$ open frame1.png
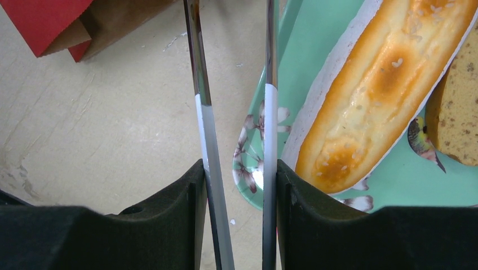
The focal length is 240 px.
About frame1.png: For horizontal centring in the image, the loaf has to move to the left.
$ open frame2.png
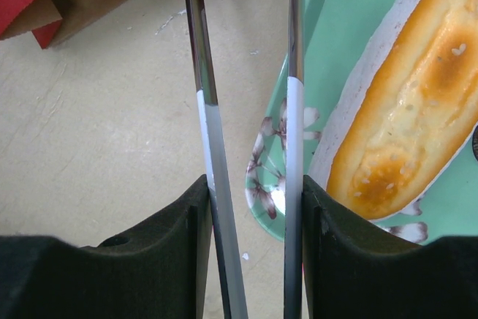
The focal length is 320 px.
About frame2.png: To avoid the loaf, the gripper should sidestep left.
